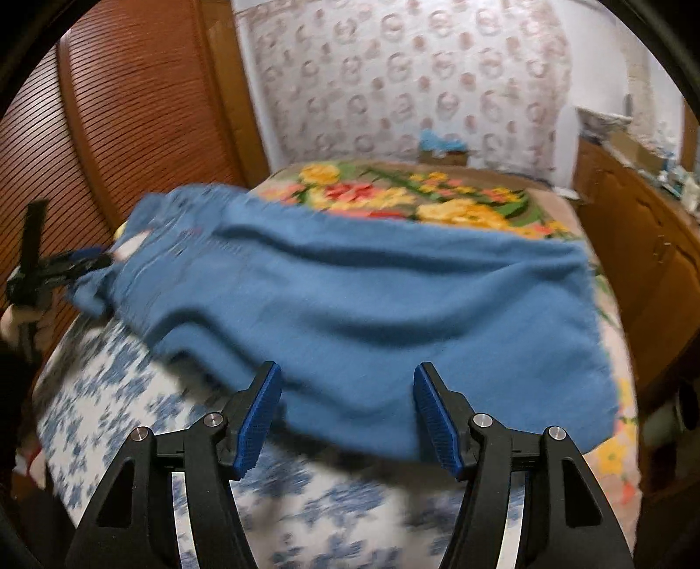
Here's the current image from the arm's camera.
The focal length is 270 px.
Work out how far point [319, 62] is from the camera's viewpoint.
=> around 56.8 inches
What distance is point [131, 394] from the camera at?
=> around 8.3 inches
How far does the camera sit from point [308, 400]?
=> around 5.4 inches
